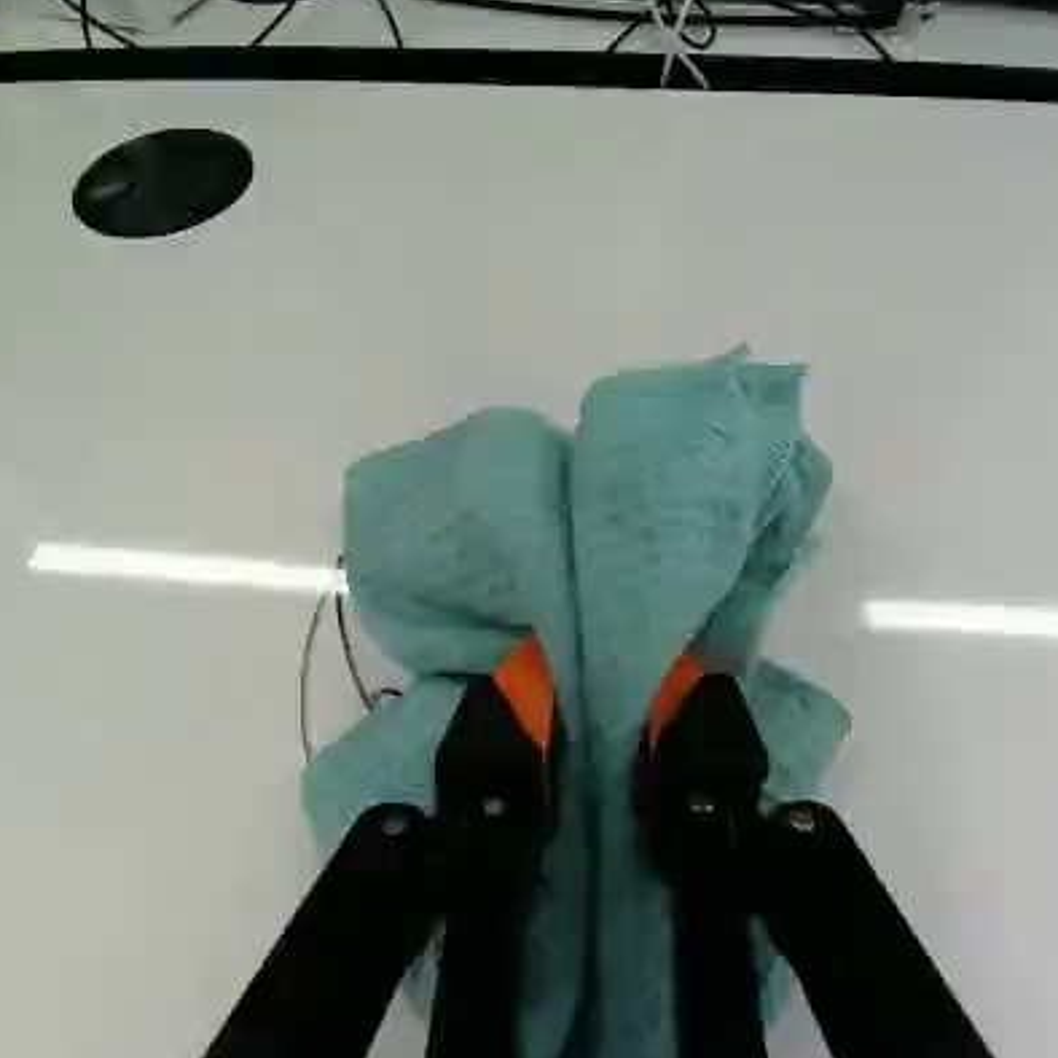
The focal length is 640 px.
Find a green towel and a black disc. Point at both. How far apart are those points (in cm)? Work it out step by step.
Green towel: at (637, 538), depth ≈ 16.3 cm
Black disc: at (173, 178), depth ≈ 32.0 cm
Difference in the image plane ≈ 29.1 cm
Depth difference = 32.0 - 16.3 = 15.7 cm
Total distance = √(difference in the image plane² + depth difference²) = √(29.1² + 15.7²) = 33.1 cm
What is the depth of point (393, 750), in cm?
16.9
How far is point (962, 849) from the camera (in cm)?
18.3
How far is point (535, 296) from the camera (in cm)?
28.6
